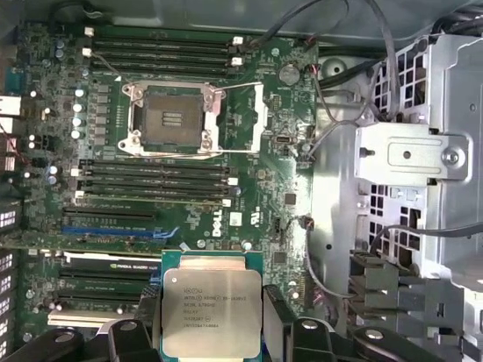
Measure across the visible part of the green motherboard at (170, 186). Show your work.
Physical span ≈ 29.8 cm
Opposite edges: (9, 183), (310, 189)
Span in pixels = √((310 − 9)² + (189 − 183)²) = 301 px
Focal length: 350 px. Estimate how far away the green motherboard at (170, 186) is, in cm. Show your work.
Distance from the camera = focal length × physical span ÷ span in pixels = 350 × 29.8 ÷ 301 = 34.7 cm
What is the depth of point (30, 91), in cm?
34.4
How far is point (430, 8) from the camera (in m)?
0.276
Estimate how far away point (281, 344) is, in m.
0.112
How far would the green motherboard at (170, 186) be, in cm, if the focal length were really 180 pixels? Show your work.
Distance from the camera = focal length × physical span ÷ span in pixels = 180 × 29.8 ÷ 301 = 17.8 cm
